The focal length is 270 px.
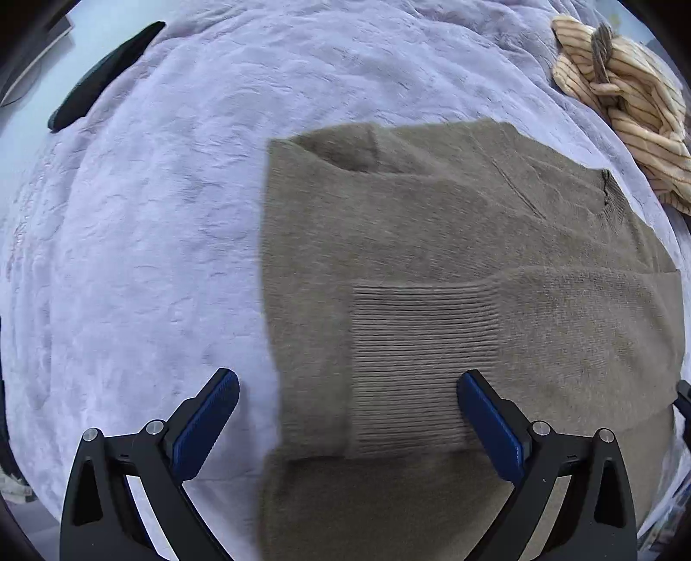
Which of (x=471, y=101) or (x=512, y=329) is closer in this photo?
(x=512, y=329)

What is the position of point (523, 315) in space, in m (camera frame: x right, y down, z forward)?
(0.091, 0.011, 0.114)

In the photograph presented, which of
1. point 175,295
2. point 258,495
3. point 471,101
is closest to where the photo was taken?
point 258,495

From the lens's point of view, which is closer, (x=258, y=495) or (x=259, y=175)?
(x=258, y=495)

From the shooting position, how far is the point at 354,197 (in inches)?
5.11

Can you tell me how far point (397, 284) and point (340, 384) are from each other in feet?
0.169

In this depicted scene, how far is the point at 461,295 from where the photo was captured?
117 millimetres

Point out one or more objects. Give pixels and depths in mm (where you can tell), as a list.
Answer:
- sweater (454, 268): 121 mm
- blanket (151, 237): 132 mm
- striped garment (626, 99)

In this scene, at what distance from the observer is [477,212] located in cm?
12.8

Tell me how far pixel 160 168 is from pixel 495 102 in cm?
27.4

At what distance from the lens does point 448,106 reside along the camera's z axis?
0.504 ft

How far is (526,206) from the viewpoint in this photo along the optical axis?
13.2cm

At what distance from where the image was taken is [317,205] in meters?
0.129

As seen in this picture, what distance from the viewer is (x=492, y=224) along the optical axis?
12.7cm

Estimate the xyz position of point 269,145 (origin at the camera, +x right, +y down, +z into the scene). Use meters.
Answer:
(-0.047, -0.090, 0.139)

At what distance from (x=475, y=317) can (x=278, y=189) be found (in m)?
0.120

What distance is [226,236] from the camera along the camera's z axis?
133 millimetres

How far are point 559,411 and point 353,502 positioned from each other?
0.398ft
